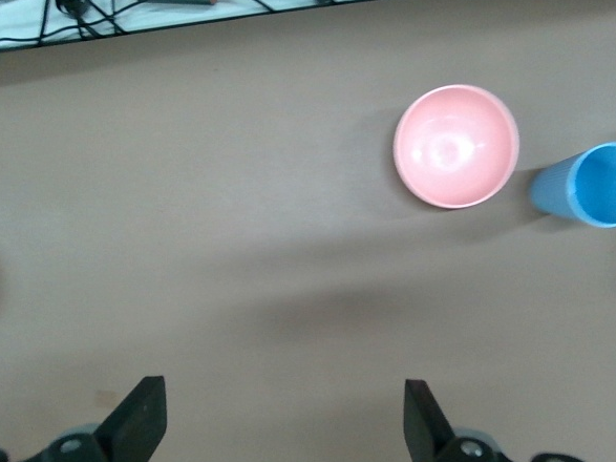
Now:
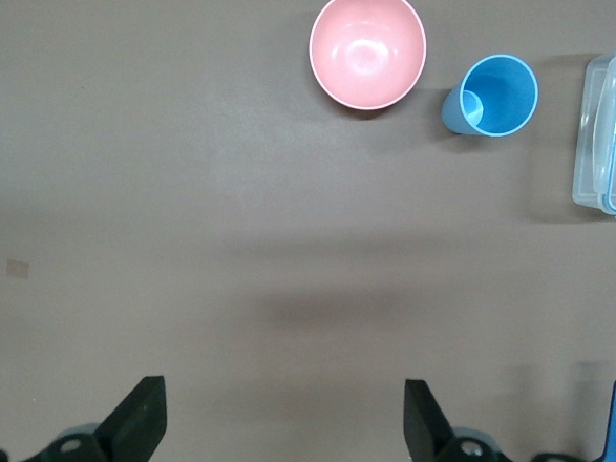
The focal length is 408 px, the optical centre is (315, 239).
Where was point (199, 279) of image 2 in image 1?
[288, 391]
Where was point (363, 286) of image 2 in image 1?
[463, 384]
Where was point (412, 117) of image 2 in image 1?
[500, 205]
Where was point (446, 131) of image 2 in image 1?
[537, 216]
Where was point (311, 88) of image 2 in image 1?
[392, 186]
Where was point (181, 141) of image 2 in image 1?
[261, 250]
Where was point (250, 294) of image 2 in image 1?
[343, 403]
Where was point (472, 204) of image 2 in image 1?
[572, 289]
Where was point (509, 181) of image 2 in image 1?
[610, 261]
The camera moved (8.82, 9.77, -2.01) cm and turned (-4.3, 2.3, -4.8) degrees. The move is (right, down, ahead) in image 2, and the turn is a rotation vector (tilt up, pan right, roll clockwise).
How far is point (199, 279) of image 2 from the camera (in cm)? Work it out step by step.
Match in image 1: (288, 391)
Lens distortion: small
With the camera's turn undone = (288, 391) rotated by (4.3, -2.3, 4.8) degrees = (261, 354)
Disparity in y = 354 - 279 = 75 px
Pixels from centre = 354 - 239 = 115 px
Depth = (focal length * move down - pixels from centre * move ahead) / disparity = (408 * 9.77 - 115 * (-2.01)) / 75 = (3986.16 - (-231.15)) / 75 = 4217.31 / 75 = 56.2 cm
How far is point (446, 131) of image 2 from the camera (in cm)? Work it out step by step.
Match in image 1: (537, 216)
Lens distortion: small
With the camera's turn undone = (537, 216) rotated by (4.3, -2.3, 4.8) degrees = (520, 204)
Disparity in x = 520 - 446 = 74 px
Pixels from centre = 520 - 315 = 205 px
Depth = (focal length * move right - pixels from centre * move ahead) / disparity = (408 * 8.82 - 205 * (-2.01)) / 74 = (3598.56 - (-412.05)) / 74 = 4010.61 / 74 = 54.2 cm
